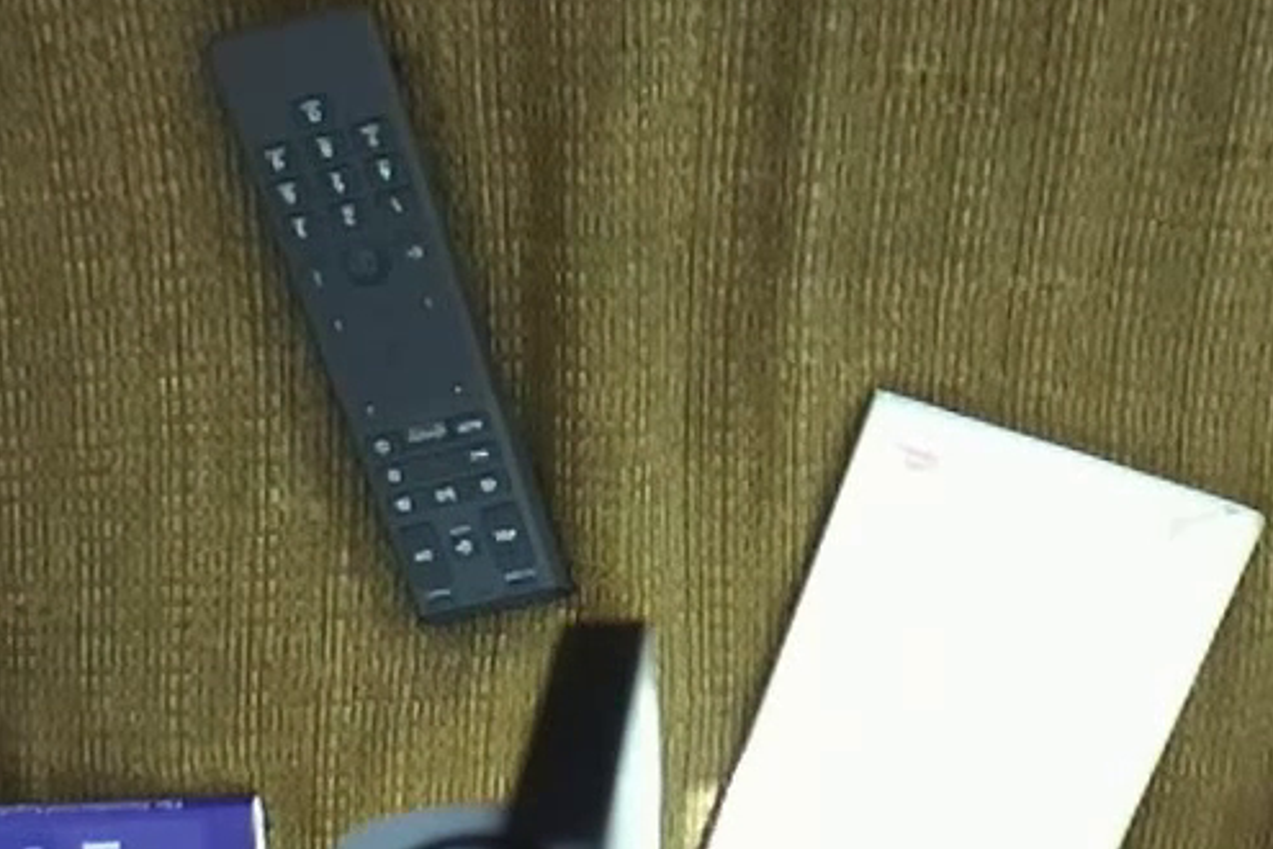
What length does the remote control have? Use a full sentence.

Physically, the remote control is about 17.4 cm in length.

Judging by the image, how wide do you think the remote control is? Use a full sentence.

The true width of the remote control is 4.4 cm.

distance camera the thin white book
Use a full sentence.

The distance from the camera to the thin white book comes out to 58.1 cm.

